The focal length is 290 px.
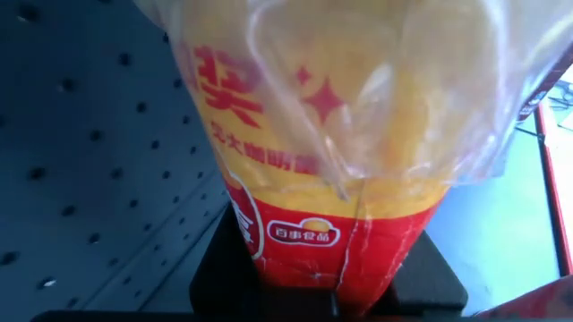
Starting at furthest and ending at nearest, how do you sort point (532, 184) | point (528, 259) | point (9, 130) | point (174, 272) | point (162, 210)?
point (532, 184) → point (528, 259) → point (174, 272) → point (162, 210) → point (9, 130)

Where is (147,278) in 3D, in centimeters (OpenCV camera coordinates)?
(-9.5, 7.6, 19.5)

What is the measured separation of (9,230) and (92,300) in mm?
72

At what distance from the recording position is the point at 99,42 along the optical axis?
0.337 ft

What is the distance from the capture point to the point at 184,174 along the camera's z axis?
7.36 inches

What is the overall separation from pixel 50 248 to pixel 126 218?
0.04 m

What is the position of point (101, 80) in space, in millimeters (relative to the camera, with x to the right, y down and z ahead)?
(-71, -32, 110)

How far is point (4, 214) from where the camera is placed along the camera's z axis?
9.9cm

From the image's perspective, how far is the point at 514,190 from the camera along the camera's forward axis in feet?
1.09

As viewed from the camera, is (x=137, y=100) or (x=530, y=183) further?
(x=530, y=183)

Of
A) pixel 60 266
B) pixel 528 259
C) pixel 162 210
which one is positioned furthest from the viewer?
pixel 528 259

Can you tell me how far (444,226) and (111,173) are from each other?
0.927ft

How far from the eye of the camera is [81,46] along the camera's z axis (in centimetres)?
9.8

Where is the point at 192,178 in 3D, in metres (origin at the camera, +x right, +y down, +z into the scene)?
(-0.065, 0.009, 0.196)

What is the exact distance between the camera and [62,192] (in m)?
0.12

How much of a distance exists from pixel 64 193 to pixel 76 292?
0.06 m

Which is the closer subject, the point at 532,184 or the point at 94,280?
the point at 94,280

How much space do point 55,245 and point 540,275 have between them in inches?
14.11

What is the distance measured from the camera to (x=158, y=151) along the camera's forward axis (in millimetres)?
156

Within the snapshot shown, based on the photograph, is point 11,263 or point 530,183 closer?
point 11,263

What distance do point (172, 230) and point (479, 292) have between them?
0.810 feet

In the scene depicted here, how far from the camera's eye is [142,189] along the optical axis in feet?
0.52

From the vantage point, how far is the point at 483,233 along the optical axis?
11.18 inches
